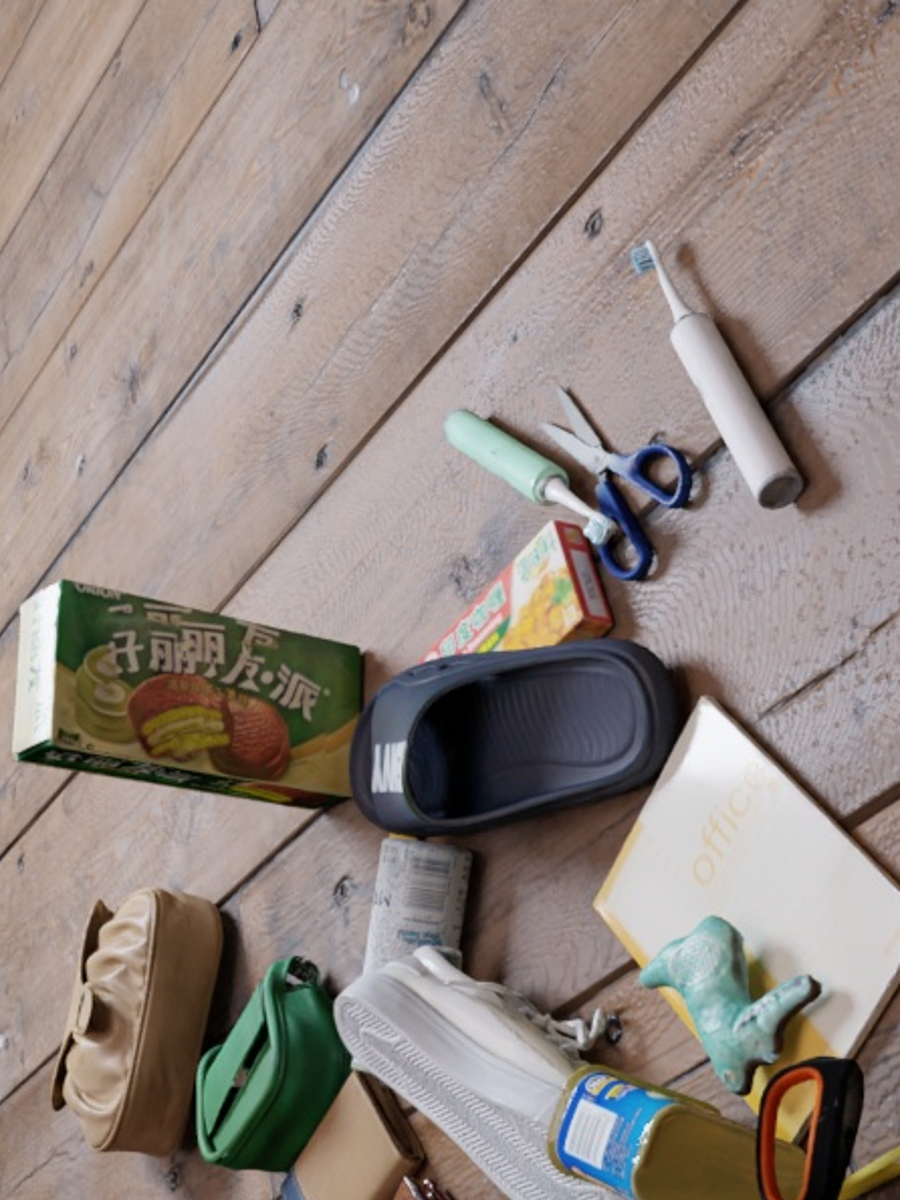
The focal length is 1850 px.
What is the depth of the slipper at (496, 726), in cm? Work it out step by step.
Edge pixels: (350, 757), (683, 718)
Physical span across the line of sight ≈ 19.8 cm
Span in the image = √((683 − 350)² + (757 − 718)²) = 335 px
Depth = focal length × physical span ÷ span in the image = 1850 × 19.8 ÷ 335 = 109.3 cm
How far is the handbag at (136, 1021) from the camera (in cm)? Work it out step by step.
Edge pixels: (163, 888), (111, 1152)
Physical span across the line of sight ≈ 20.8 cm
Span in the image = √((163 − 111)² + (1152 − 888)²) = 269 px
Depth = focal length × physical span ÷ span in the image = 1850 × 20.8 ÷ 269 = 143.0 cm
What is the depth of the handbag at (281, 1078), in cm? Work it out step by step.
Edge pixels: (321, 974), (205, 1160)
Physical span across the line of sight ≈ 15.3 cm
Span in the image = √((321 − 205)² + (1160 − 974)²) = 219 px
Depth = focal length × physical span ÷ span in the image = 1850 × 15.3 ÷ 219 = 129.2 cm
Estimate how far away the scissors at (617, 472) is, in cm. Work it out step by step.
Edge pixels: (542, 428), (690, 501)
Physical span across the line of sight ≈ 10.0 cm
Span in the image = √((690 − 542)² + (501 − 428)²) = 165 px
Depth = focal length × physical span ÷ span in the image = 1850 × 10.0 ÷ 165 = 112.1 cm
